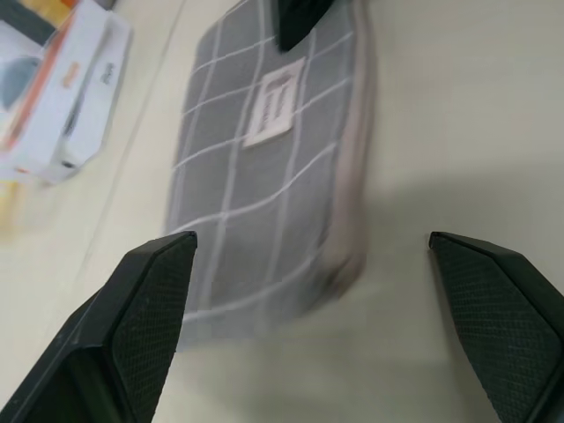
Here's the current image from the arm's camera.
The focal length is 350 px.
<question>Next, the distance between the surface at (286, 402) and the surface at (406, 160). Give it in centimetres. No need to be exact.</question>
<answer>8</answer>
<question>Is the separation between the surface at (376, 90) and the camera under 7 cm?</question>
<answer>no</answer>
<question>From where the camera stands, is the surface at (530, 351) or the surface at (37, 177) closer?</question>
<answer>surface at (530, 351)</answer>
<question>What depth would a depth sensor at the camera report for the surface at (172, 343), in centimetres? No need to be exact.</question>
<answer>8</answer>
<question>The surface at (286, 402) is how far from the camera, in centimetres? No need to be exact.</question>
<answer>10</answer>
